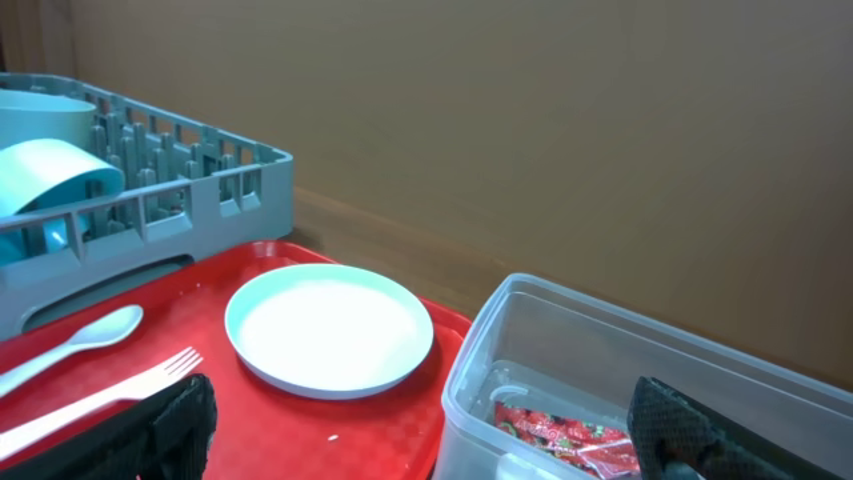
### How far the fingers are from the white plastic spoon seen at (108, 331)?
The gap is 347 mm.

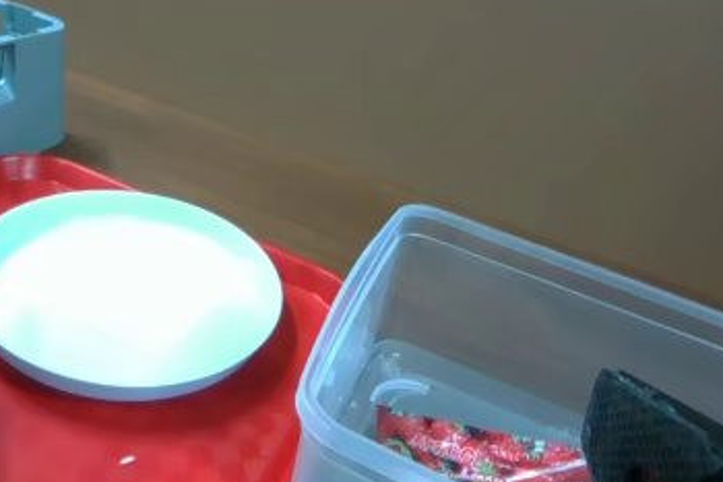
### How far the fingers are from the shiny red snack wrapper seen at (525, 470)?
The gap is 285 mm.

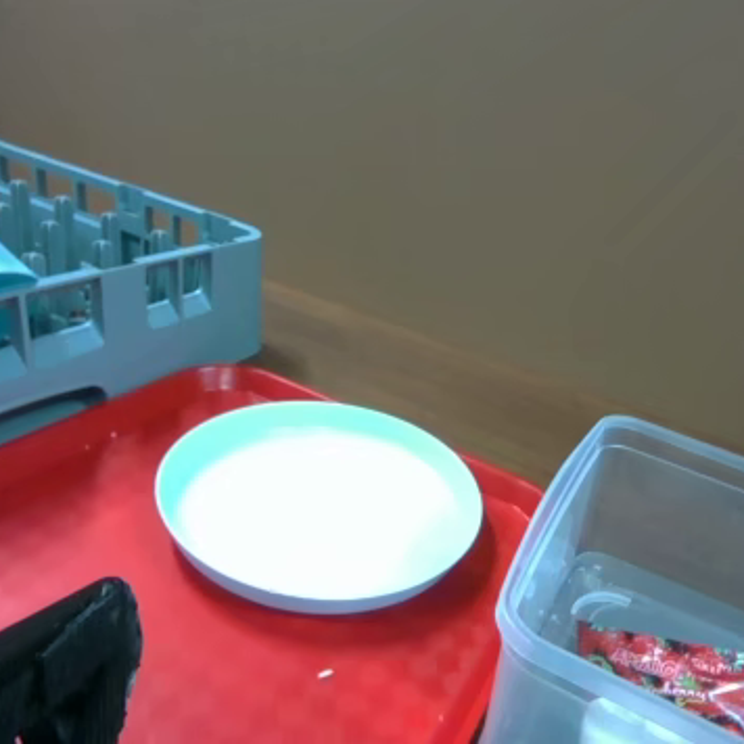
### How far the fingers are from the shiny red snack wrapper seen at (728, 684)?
The gap is 285 mm.

